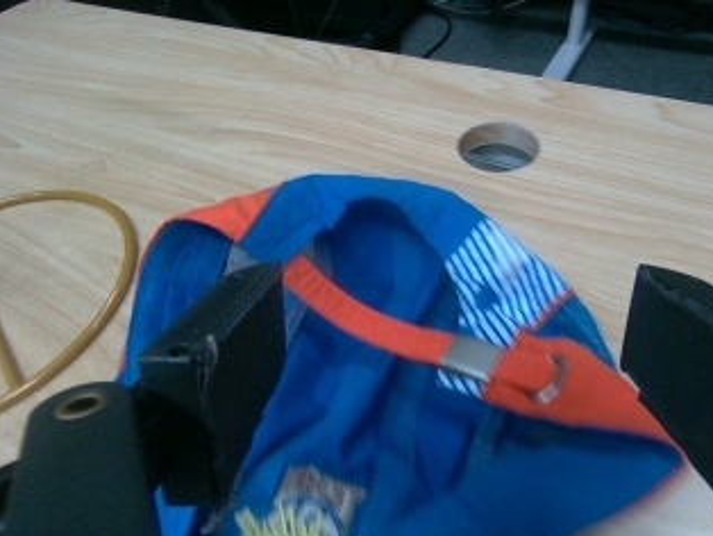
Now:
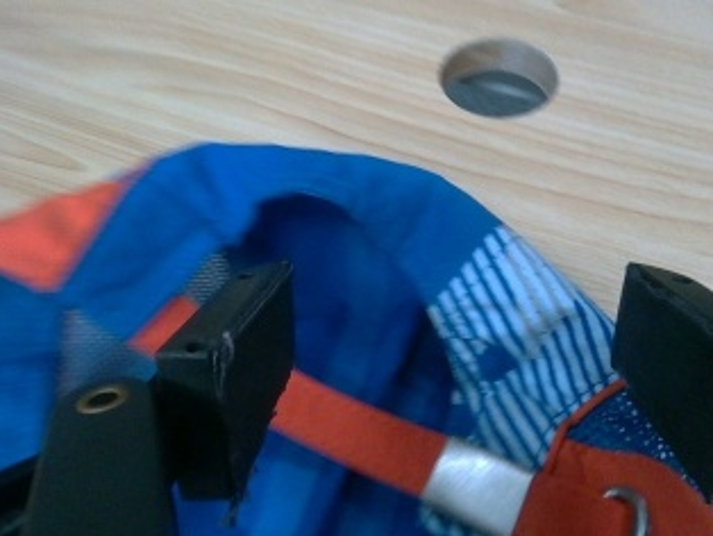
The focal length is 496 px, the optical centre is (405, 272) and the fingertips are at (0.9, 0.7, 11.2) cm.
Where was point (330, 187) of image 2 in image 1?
[389, 195]
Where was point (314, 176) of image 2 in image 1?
[379, 189]
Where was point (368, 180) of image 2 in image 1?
[411, 193]
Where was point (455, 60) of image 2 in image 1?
[469, 136]
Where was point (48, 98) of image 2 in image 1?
[191, 159]
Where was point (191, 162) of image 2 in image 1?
[307, 183]
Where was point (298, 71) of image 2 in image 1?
[360, 142]
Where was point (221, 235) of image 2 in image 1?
[323, 222]
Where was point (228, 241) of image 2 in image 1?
[326, 226]
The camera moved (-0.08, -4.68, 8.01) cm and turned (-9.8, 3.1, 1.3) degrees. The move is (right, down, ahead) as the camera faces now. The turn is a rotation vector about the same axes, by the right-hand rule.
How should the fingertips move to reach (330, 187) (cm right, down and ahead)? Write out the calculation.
Match in image 1: (389, 195)
Lens distortion: small
Without the rotation = (389, 195) rotated by (9.8, -3.1, -1.3) degrees = (358, 105)
Shift in y = 105 − 187 = -82 px
Pixels from centre = 105 − 272 = -167 px
Depth = (focal length × move down − pixels from centre × move ahead) / shift = (496 × (-4.68) − (-167) × 8.01) / (-82) = (-2321.28 − (-1337.67)) / (-82) = -983.61 / (-82) = 12.0 cm
Right of the camera = (x − centre x) × depth / focal length = (330 − 405) × 12.0 / 496 = -1.8 cm
Down from the camera = (y − centre y) × depth / focal length = (187 − 272) × 12.0 / 496 = -2.1 cm
From the fingertips = (right, down, depth) − fingertips = (-1.8, -2.1, 12.0) − (0.9, 0.7, 11.2) = (-2.7, -2.8, 0.8) cm
Between the fingers? no
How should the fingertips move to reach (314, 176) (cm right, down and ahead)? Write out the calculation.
Match in image 1: (379, 189)
Lens distortion: small
Without the rotation = (379, 189) rotated by (9.8, -3.1, -1.3) degrees = (347, 99)
Shift in y = 99 − 176 = -77 px
Pixels from centre = 99 − 272 = -173 px
Depth = (focal length × move down − pixels from centre × move ahead) / shift = (496 × (-4.68) − (-173) × 8.01) / (-77) = (-2321.28 − (-1385.73)) / (-77) = -935.55 / (-77) = 12.1 cm
Right of the camera = (x − centre x) × depth / focal length = (314 − 405) × 12.1 / 496 = -2.2 cm
Down from the camera = (y − centre y) × depth / focal length = (176 − 272) × 12.1 / 496 = -2.3 cm
From the fingertips = (right, down, depth) − fingertips = (-2.2, -2.3, 12.1) − (0.9, 0.7, 11.2) = (-3.1, -3.0, 0.9) cm
Between the fingers? no
